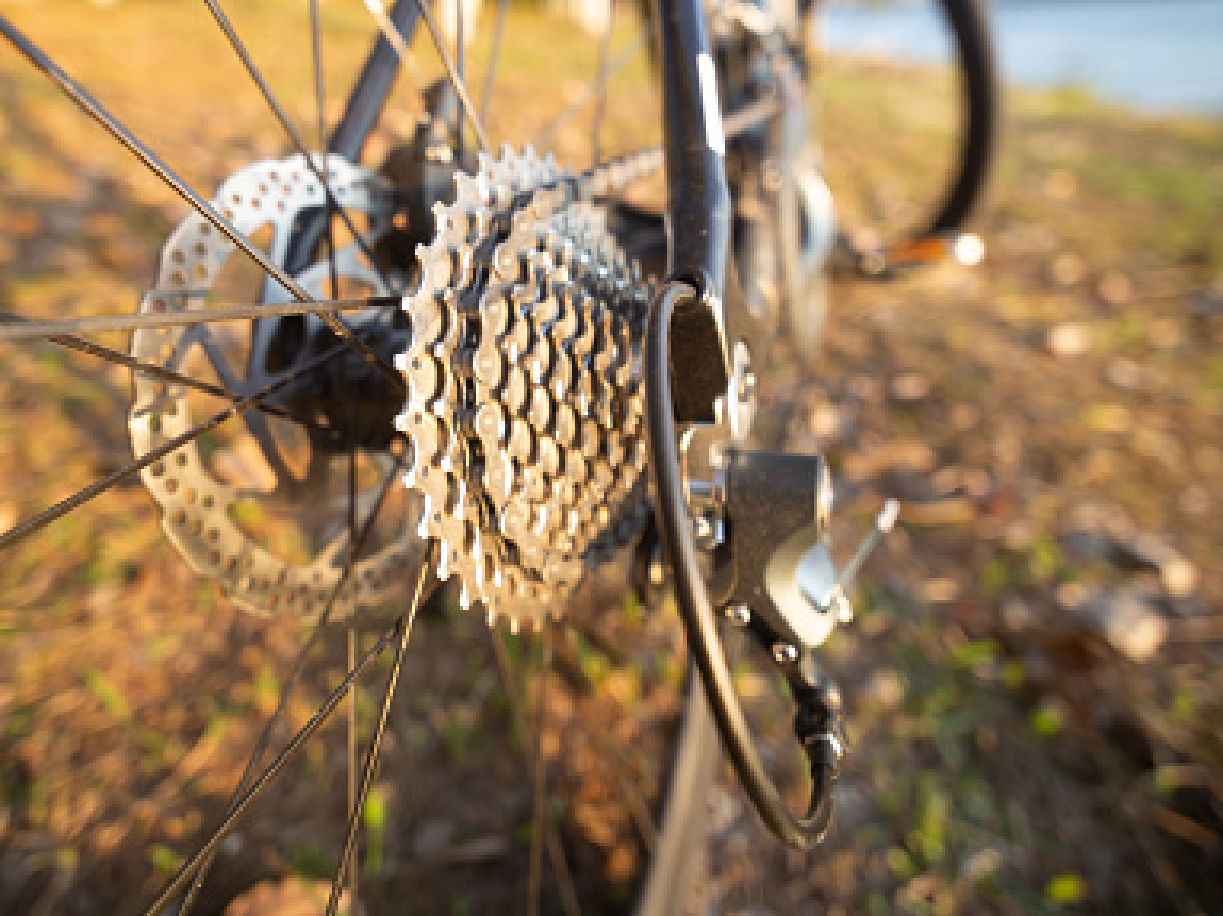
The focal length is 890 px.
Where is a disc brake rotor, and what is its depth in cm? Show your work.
Pixel: (276, 461)
Endpoints: (257, 164), (288, 614)
Apparent size = sqrt((288 - 257)**2 + (614 - 164)**2) = 451 px
Real size ~ 15.0 cm
Distance = focal length * real size / apparent size = 890 * 15.0 / 451 = 29.6 cm
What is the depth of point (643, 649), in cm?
41.8
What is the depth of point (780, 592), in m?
0.253
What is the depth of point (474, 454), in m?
0.238
